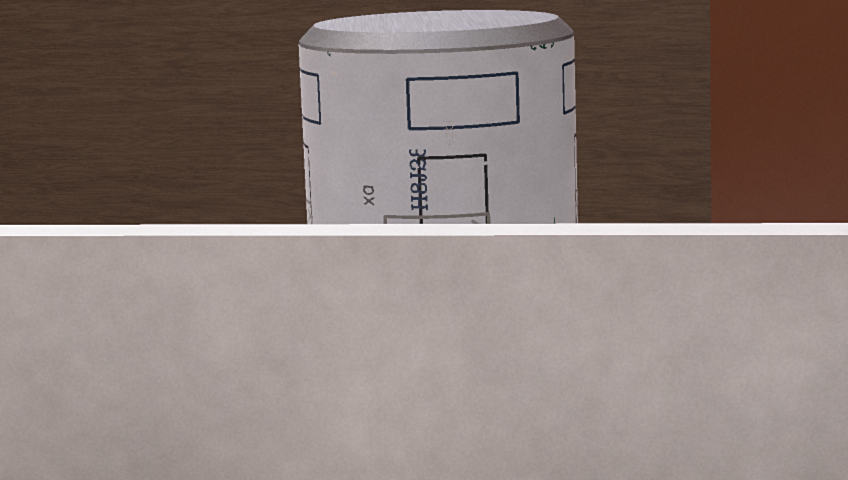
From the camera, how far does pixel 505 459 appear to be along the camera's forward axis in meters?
0.404

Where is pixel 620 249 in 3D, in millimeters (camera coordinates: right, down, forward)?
(41, 2, 391)

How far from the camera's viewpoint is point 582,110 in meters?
3.325

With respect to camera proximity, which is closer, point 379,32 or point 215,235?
point 215,235

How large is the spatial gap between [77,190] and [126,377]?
325.1 centimetres

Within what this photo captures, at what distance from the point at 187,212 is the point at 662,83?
93.2cm

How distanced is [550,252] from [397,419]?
50 mm

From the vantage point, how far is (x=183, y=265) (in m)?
0.408

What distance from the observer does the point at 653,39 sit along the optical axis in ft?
10.722

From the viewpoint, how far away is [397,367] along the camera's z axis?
0.404 meters

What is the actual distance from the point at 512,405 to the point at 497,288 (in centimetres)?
2.6

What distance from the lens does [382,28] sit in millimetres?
489

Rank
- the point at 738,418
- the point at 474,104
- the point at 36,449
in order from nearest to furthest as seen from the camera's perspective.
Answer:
the point at 738,418, the point at 36,449, the point at 474,104

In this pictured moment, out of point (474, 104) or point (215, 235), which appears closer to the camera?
point (215, 235)

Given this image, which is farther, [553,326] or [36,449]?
[36,449]

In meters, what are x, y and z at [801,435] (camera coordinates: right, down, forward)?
(0.078, 0.041, 0.392)

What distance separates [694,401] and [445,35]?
0.419ft

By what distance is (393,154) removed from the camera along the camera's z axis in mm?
479

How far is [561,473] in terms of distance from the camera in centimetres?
40.3

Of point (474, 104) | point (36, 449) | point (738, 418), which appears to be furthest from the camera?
point (474, 104)

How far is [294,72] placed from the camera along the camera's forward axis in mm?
3449

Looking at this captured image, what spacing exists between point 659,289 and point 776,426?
0.124 feet

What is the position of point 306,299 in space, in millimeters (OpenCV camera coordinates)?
(-25, 13, 405)
